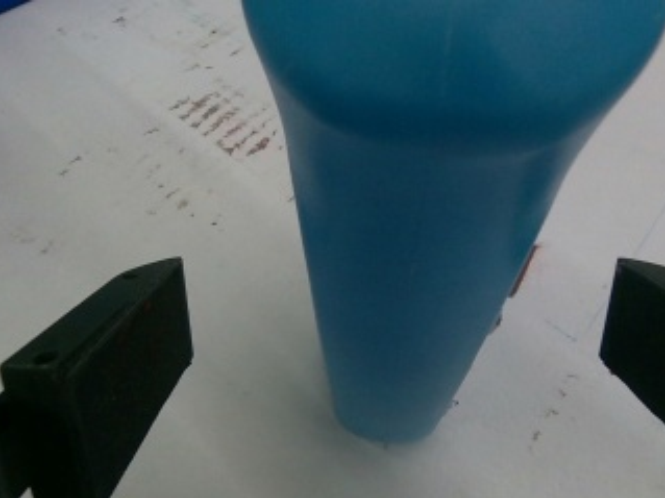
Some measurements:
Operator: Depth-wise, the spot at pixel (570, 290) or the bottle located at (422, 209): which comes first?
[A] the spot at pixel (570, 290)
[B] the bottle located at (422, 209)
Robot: B
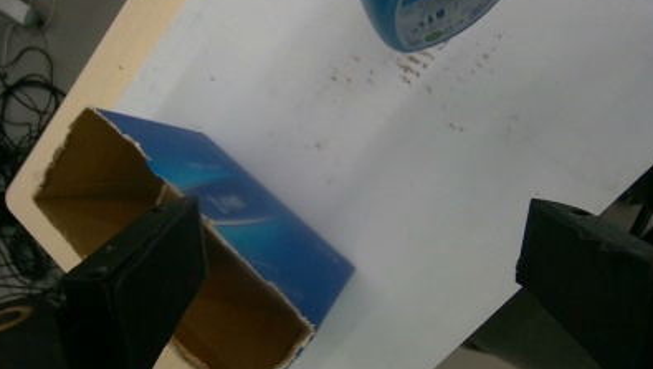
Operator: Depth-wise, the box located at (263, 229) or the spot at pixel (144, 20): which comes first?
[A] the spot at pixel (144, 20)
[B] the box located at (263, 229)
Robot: B
